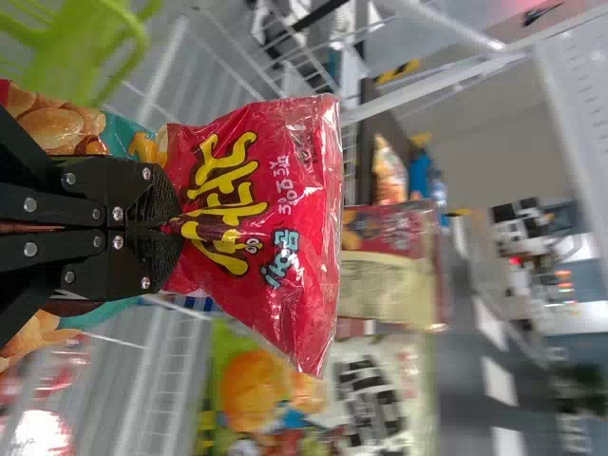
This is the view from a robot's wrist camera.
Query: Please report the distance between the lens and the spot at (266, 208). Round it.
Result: roughly 17 cm
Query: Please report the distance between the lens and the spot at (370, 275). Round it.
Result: roughly 38 cm
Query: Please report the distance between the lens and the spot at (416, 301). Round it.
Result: roughly 37 cm
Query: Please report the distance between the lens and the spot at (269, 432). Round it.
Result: roughly 33 cm
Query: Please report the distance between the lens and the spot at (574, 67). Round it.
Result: roughly 39 cm
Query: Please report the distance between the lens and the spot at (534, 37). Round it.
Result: roughly 44 cm
